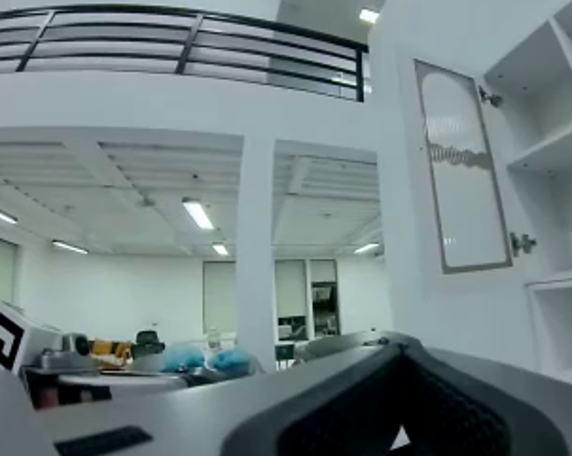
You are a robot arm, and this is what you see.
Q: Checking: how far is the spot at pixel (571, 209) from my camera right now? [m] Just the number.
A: 0.54
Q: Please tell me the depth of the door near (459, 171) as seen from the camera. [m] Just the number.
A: 0.56
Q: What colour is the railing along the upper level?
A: The railing is black.
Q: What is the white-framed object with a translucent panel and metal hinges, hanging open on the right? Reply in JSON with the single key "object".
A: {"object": "cabinet door"}
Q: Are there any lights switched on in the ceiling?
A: Yes, several ceiling lights are on.
